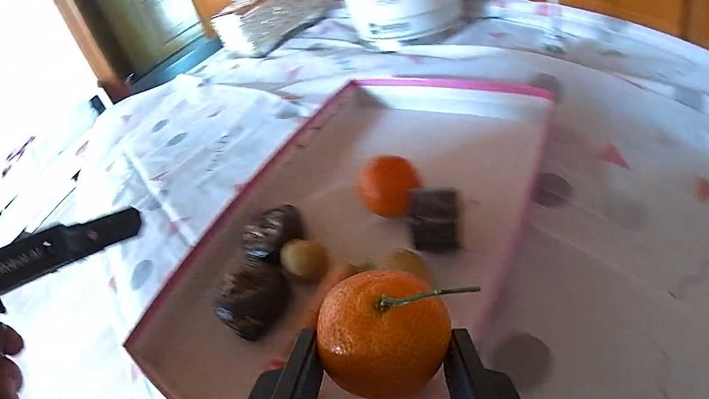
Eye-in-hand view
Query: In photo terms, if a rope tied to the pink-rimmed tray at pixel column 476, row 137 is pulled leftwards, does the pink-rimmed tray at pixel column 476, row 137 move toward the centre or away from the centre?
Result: toward the centre
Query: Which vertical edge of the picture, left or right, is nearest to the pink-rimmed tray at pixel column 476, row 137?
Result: right
